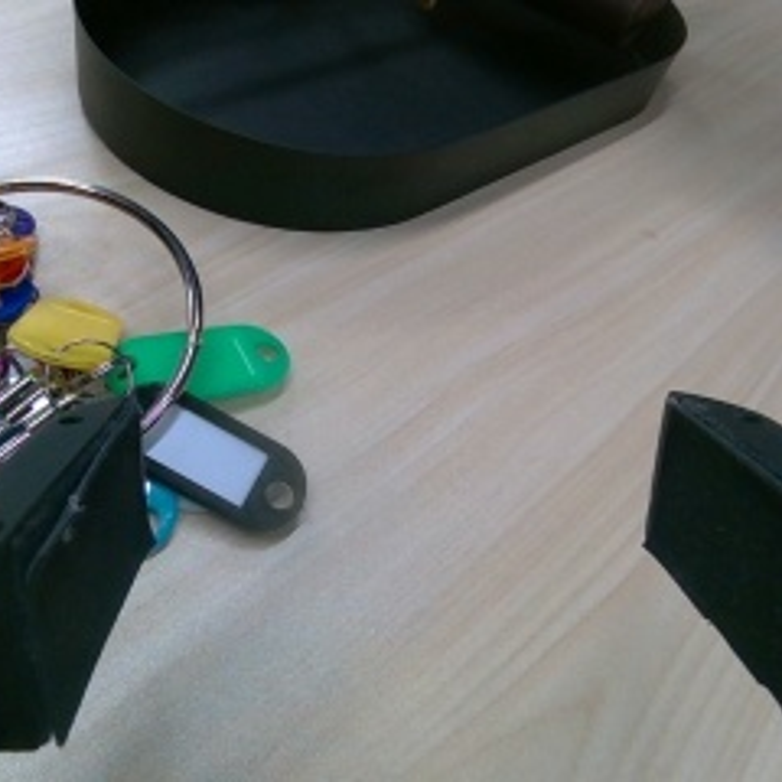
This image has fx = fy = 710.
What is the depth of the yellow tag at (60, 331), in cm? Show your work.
True size ≈ 2.3 cm
Opposite edges: (15, 323), (114, 342)
Size in pixels = √((114 - 15)² + (342 - 323)²) = 101 px
Depth = focal length × true size / size in pixels = 710 × 2.3 / 101 = 16.2 cm
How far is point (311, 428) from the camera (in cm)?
18.1
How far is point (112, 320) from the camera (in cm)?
18.1
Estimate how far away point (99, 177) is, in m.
0.222
